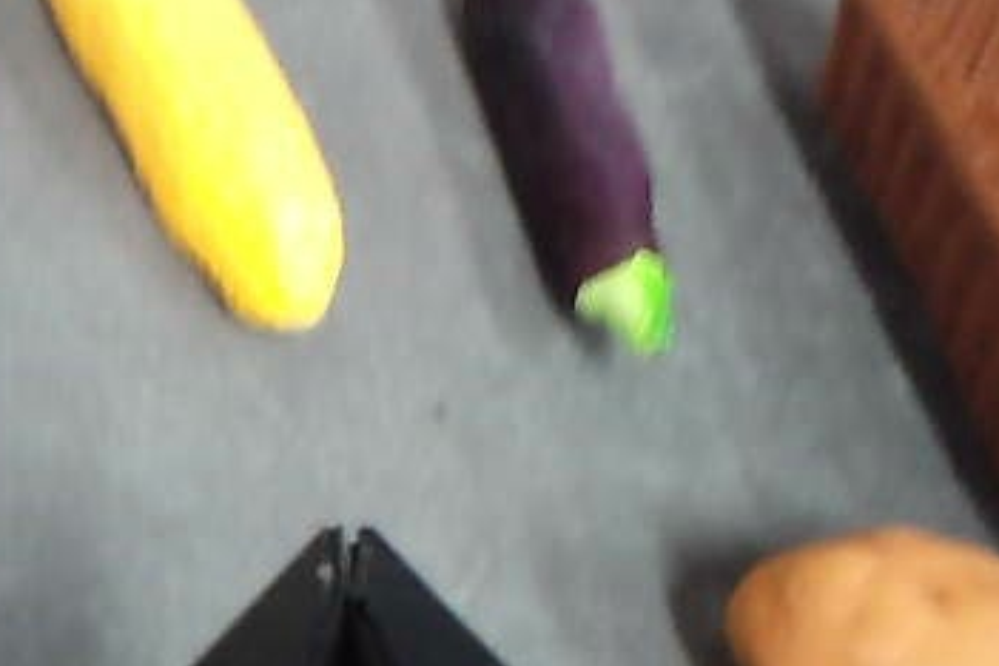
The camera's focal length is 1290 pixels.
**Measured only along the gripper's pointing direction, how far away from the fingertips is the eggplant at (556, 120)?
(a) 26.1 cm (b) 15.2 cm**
(a) 26.1 cm

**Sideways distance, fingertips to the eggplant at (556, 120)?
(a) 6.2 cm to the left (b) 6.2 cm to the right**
(b) 6.2 cm to the right

